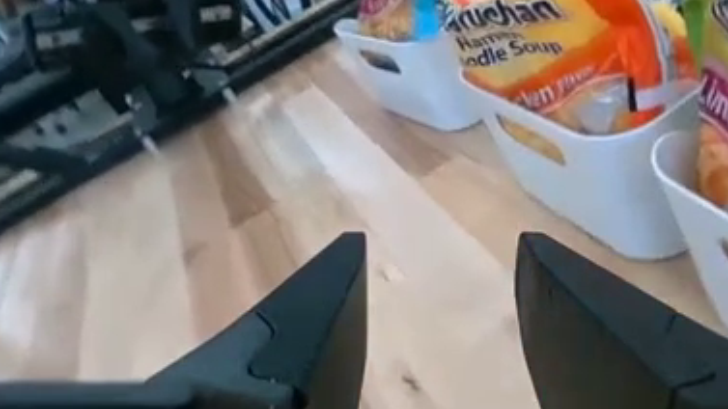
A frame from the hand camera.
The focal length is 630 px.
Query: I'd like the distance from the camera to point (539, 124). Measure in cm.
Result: ~28.0 centimetres
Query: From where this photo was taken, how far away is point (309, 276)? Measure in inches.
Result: ~3.4 inches
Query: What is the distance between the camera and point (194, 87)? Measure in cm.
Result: ~71.0 centimetres
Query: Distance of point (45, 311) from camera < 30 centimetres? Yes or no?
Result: No
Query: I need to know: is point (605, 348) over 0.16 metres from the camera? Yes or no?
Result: No
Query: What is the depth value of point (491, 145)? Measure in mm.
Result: ~408 millimetres
